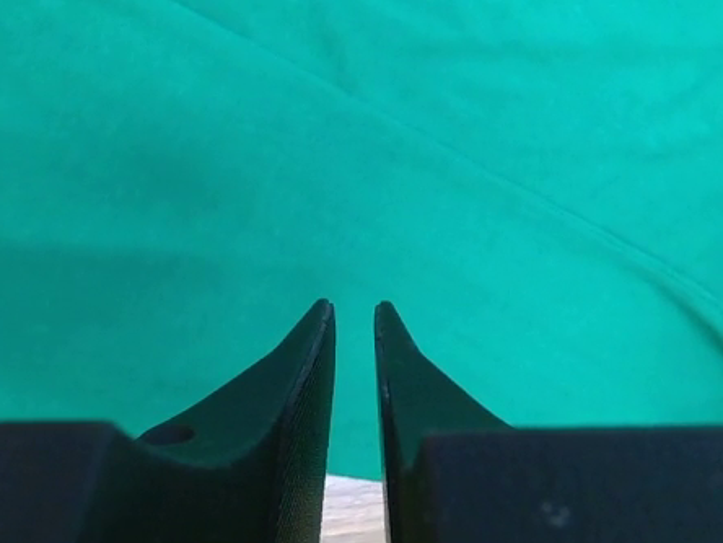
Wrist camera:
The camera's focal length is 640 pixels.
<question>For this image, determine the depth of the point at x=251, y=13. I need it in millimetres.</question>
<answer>192 mm</answer>
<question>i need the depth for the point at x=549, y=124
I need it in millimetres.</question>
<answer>245 mm</answer>
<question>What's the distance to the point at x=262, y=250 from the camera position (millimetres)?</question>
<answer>206 mm</answer>
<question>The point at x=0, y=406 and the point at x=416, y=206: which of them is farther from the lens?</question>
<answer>the point at x=416, y=206</answer>
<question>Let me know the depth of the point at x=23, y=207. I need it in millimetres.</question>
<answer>177 mm</answer>
